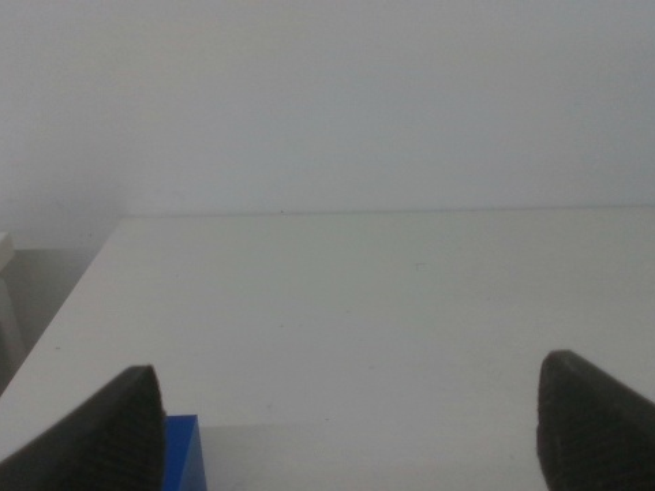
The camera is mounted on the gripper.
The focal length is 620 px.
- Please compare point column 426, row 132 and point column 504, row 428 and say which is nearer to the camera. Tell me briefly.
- Going with point column 504, row 428.
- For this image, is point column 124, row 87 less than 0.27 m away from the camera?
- No.
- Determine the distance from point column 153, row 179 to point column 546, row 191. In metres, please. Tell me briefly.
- Close to 0.402 m.
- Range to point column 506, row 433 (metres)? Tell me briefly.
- Depth: 0.364 m.
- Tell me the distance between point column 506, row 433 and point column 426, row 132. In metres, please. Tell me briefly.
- Approximately 0.329 m.
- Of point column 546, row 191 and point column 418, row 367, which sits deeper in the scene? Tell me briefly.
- Point column 546, row 191 is more distant.
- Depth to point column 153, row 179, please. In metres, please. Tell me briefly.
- Roughly 0.631 m.
